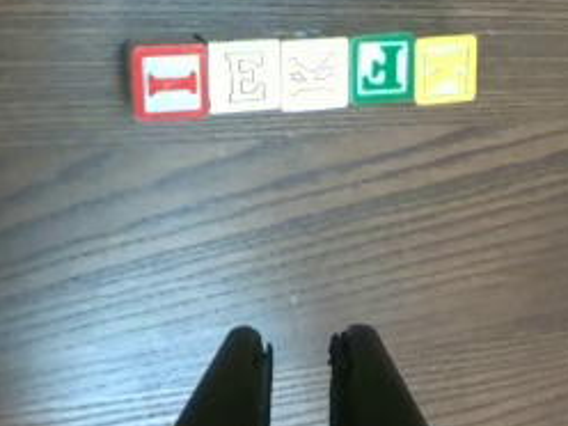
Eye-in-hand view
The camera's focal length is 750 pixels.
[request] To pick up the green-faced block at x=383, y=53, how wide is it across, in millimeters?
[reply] Roughly 28 mm.
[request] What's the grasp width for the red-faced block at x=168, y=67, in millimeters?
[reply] Roughly 28 mm.
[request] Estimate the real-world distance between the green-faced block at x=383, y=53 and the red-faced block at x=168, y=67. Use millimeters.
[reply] Roughly 91 mm.
